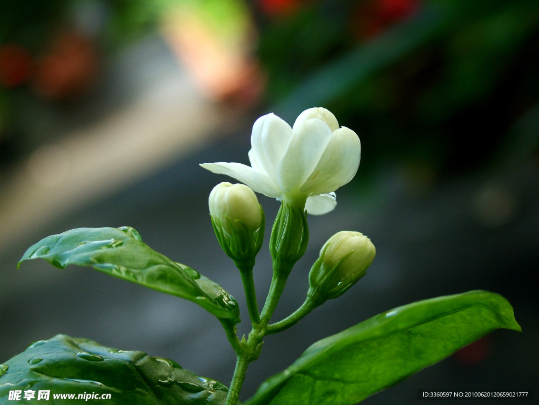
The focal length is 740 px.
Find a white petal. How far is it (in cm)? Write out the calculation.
Position in the image: (246, 177)
Edges: (200, 164), (281, 192)
Apparent span = √((281 − 200)² + (192 − 164)²) = 86 px
Actual span ≈ 1.5 cm
Depth = focal length × actual span / apparent span = 740 × 1.5 / 86 = 12.9 cm
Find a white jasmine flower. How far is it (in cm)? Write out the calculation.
Position in the image: (298, 160)
Edges: (202, 166), (360, 155)
Apparent span = √((360 − 202)² + (166 − 155)²) = 158 px
Actual span ≈ 2.7 cm
Depth = focal length × actual span / apparent span = 740 × 2.7 / 158 = 12.6 cm
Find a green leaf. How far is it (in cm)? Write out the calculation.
Position in the image: (133, 265)
Edges: (41, 239), (237, 304)
Apparent span = √((237 − 41)² + (304 − 239)²) = 206 px
Actual span ≈ 3.1 cm
Depth = focal length × actual span / apparent span = 740 × 3.1 / 206 = 11.1 cm
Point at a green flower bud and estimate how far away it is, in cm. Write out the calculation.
Position in the image: (237, 221)
Edges: (225, 181), (249, 266)
Apparent span = √((249 − 225)² + (266 − 181)²) = 88 px
Actual span ≈ 1.5 cm
Depth = focal length × actual span / apparent span = 740 × 1.5 / 88 = 12.6 cm
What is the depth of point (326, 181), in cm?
13.1
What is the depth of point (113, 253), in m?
0.109
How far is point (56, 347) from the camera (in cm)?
12.5
